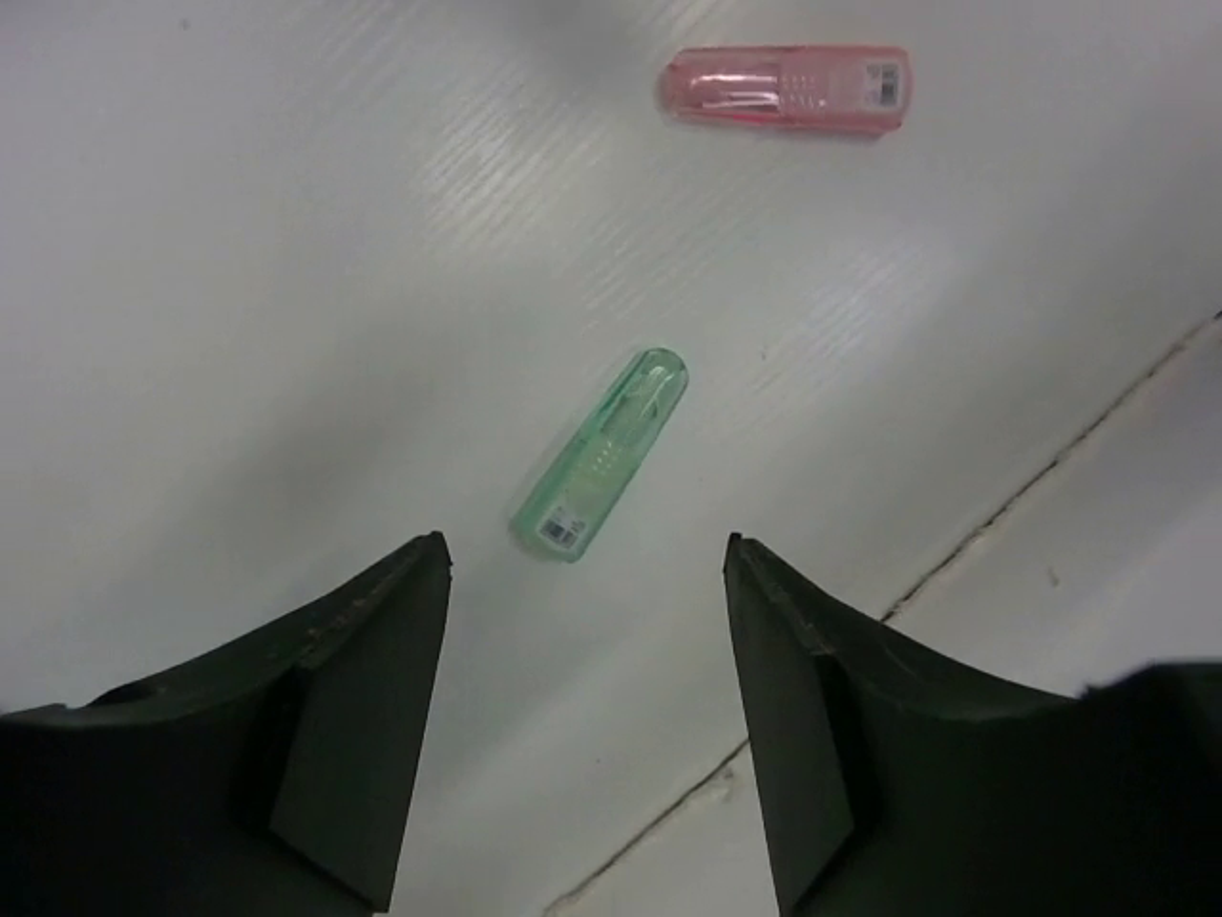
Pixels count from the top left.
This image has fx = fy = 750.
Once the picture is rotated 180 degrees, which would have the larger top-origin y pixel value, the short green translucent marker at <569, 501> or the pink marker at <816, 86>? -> The pink marker
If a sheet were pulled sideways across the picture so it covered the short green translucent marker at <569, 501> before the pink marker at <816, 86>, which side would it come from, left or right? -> Left
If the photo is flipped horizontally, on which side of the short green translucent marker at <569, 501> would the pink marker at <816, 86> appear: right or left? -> Left
